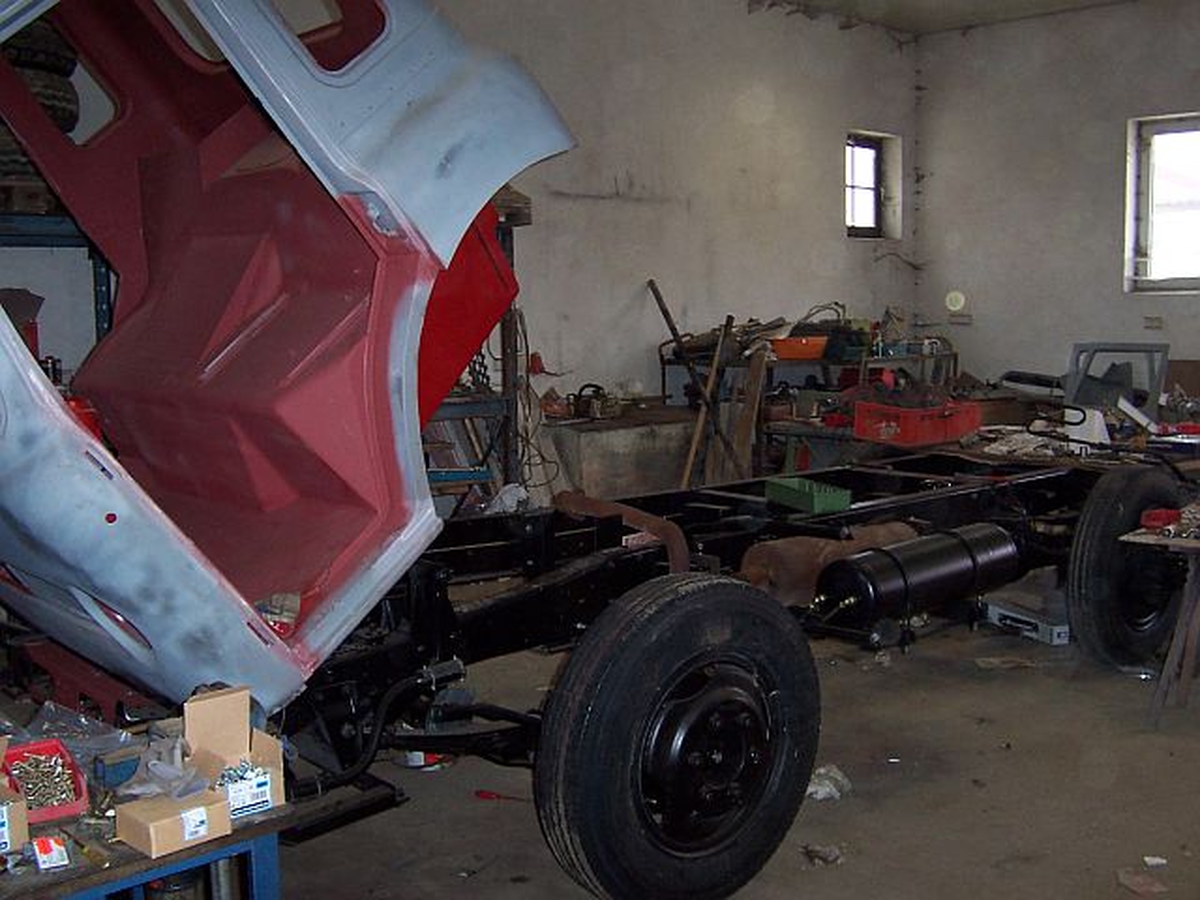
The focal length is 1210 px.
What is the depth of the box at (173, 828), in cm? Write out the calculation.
Edge pixels: (115, 833), (230, 814)
Physical size ≈ 17.7 cm
Size in pixels = √((230 − 115)² + (833 − 814)²) = 117 px
Depth = focal length × physical size ÷ size in pixels = 1210 × 17.7 ÷ 117 = 183.1 cm
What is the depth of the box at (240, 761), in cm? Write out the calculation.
Edge pixels: (198, 690), (276, 808)
Physical size ≈ 22.7 cm
Size in pixels = √((276 − 198)² + (808 − 690)²) = 141 px
Depth = focal length × physical size ÷ size in pixels = 1210 × 22.7 ÷ 141 = 194.8 cm
